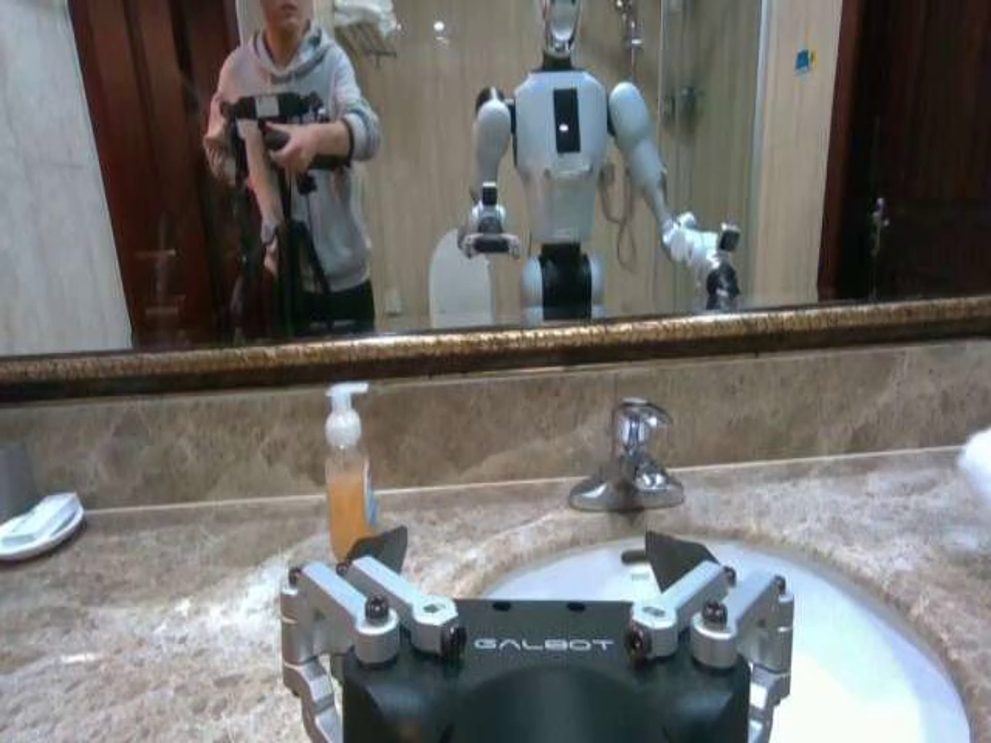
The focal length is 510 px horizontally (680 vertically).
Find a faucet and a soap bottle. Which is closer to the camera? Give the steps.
Faucet: at (630, 480), depth ~ 66.0 cm
Soap bottle: at (352, 514), depth ~ 55.9 cm
Comparison: 55.9 < 66.0
Answer: soap bottle
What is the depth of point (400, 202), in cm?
246.1
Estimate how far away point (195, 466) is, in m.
0.662
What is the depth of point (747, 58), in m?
2.092
